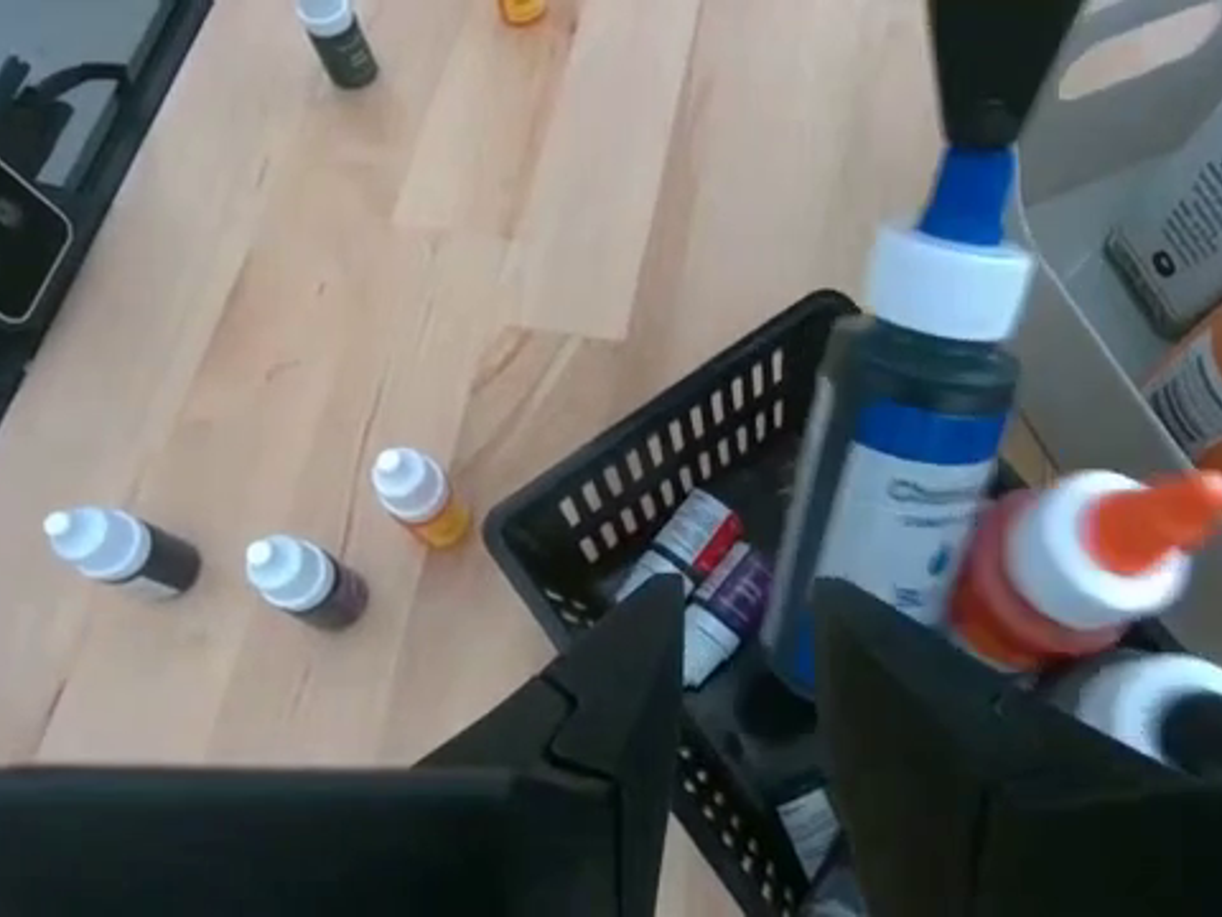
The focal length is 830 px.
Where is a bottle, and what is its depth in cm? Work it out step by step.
Location: (108, 543)
Edge pixels: (44, 521), (197, 578)
Span in pixels = sqrt((197 - 44)^2 + (578 - 521)^2) = 163 px
Physical span: about 4.5 cm
Distance from the camera = focal length * physical span / span in pixels = 830 * 4.5 / 163 = 22.9 cm
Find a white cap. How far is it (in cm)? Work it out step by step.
Location: (943, 284)
Edge pixels: (870, 275), (1023, 297)
Span in pixels = sqrt((1023 - 870)^2 + (297 - 275)^2) = 155 px
Physical span: about 2.6 cm
Distance from the camera = focal length * physical span / span in pixels = 830 * 2.6 / 155 = 13.9 cm
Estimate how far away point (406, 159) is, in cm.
30.3
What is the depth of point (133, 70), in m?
0.318
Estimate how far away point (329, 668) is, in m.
0.237
